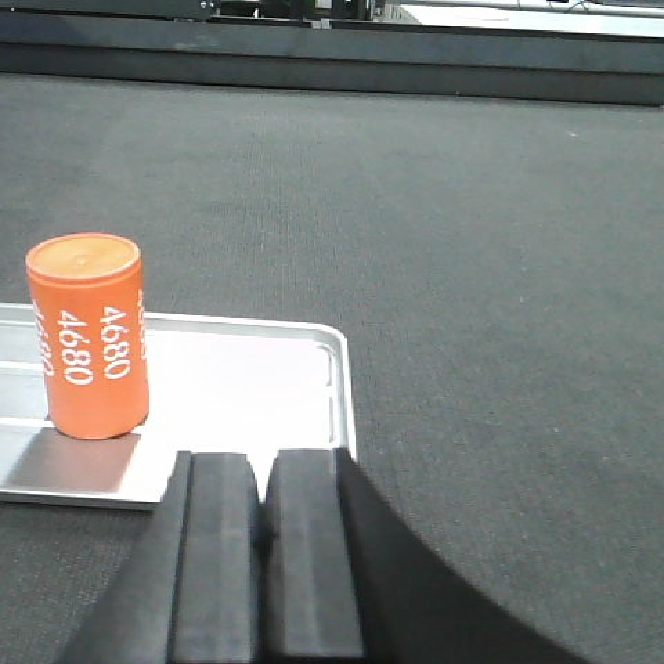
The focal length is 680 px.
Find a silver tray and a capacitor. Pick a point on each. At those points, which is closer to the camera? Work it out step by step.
Silver tray: pixel (228, 386), depth ≈ 34.0 cm
Capacitor: pixel (87, 336), depth ≈ 27.9 cm
Compare the depths: 27.9 < 34.0
Closer to the camera: capacitor
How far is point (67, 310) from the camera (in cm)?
27.4
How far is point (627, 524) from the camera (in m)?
0.279
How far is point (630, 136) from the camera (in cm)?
78.8
